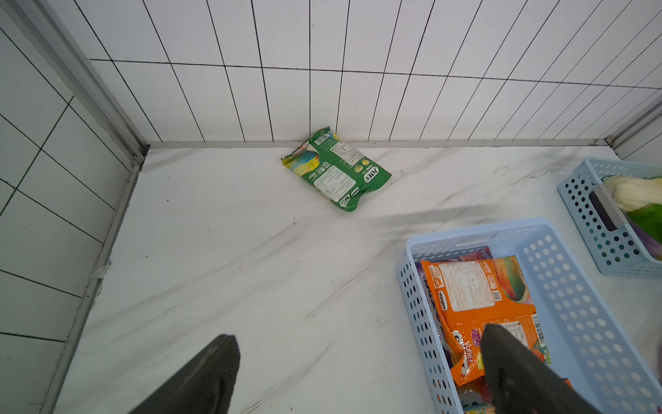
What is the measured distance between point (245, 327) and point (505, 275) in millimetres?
361

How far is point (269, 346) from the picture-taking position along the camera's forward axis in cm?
32.5

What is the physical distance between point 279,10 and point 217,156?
0.258m

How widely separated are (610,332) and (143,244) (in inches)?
25.71

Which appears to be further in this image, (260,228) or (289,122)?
(289,122)

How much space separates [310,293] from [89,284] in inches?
12.44

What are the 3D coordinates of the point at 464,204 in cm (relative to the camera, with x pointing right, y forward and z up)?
(26.9, 47.2, 0.4)

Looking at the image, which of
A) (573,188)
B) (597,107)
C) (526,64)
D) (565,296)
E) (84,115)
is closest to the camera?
(565,296)

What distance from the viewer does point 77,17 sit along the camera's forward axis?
1.114 feet

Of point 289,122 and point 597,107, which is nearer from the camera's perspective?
point 289,122

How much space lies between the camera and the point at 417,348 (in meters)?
0.339

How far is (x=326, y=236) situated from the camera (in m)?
0.411

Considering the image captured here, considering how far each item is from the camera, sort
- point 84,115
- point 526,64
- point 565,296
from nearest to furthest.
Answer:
point 565,296
point 84,115
point 526,64

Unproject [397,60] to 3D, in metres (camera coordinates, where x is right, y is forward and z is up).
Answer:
(0.115, 0.411, 0.236)

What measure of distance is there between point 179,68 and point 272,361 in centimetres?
43.1

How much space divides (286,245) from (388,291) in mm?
174

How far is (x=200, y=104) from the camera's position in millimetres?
446

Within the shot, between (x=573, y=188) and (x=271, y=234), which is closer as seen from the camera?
(x=271, y=234)

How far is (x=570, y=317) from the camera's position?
0.340 metres

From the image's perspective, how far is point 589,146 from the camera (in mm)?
615

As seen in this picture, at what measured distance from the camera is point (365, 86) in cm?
44.5

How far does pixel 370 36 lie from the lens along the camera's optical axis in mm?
380

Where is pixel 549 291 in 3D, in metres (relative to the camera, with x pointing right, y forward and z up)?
(0.349, 0.368, -0.126)
